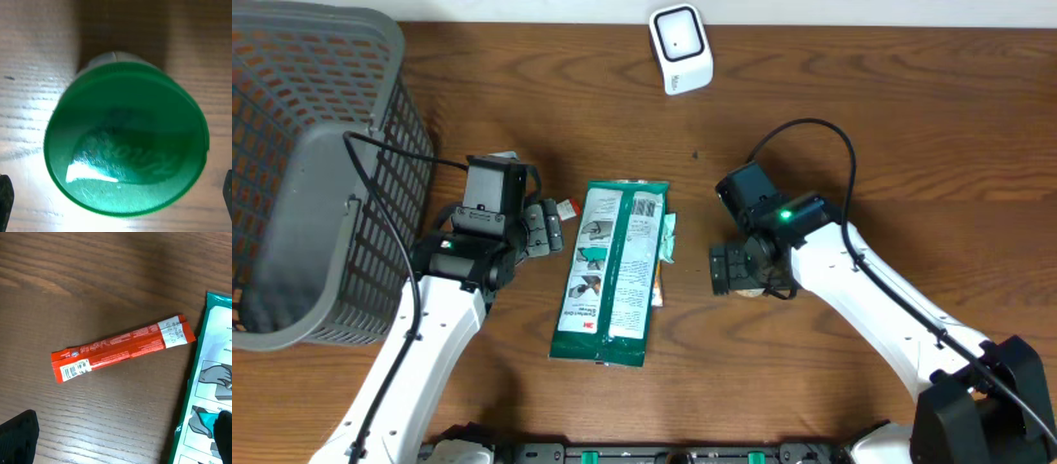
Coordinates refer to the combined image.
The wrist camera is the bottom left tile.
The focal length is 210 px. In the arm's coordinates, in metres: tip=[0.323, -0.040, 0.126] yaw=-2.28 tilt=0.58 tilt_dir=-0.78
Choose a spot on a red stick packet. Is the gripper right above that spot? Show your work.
Red stick packet: pixel (123, 348)
Spot straight below the gripper: (116, 393)
Offset right in the image ≈ 0.006 m
Offset up in the image ≈ 0.050 m
Image right, in the arm's axes = (cos(yaw), sin(yaw)) = (cos(-2.28), sin(-2.28)) = (-0.651, -0.759)
Image up, in the arm's axes = (-sin(yaw), cos(yaw)) = (0.759, -0.651)
Move = offset right × image right + offset up × image up = 0.006 × (-0.651, -0.759) + 0.050 × (0.759, -0.651) = (0.034, -0.037) m
New position = tip + move = (0.323, -0.040) + (0.034, -0.037) = (0.357, -0.077) m
Distance to move = √(0.034² + (-0.037)²) = 0.050 m
Lined up (within 0.02 m)? 0.050 ≥ 0.02, so no
